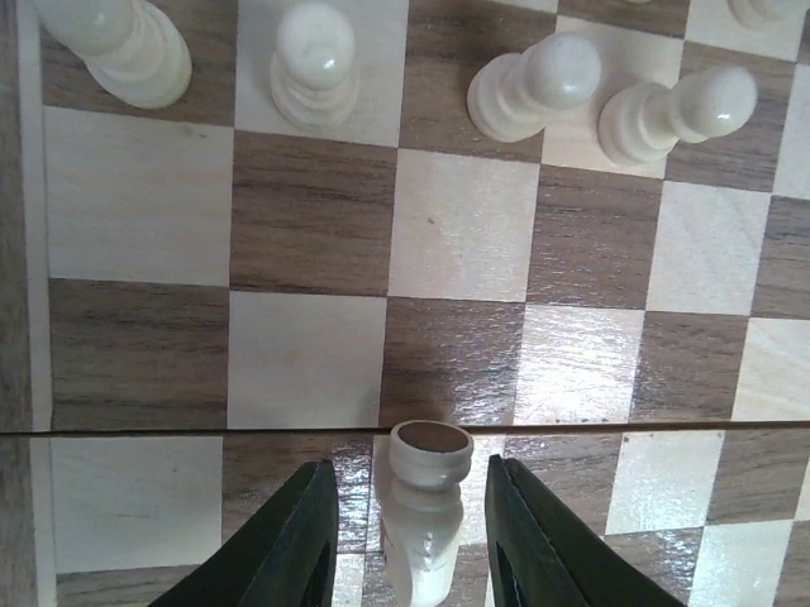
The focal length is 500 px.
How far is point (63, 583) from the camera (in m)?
0.097
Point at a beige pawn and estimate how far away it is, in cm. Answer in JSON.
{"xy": [646, 119], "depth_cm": 9.6}
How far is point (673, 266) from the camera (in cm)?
11.5
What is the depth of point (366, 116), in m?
0.095
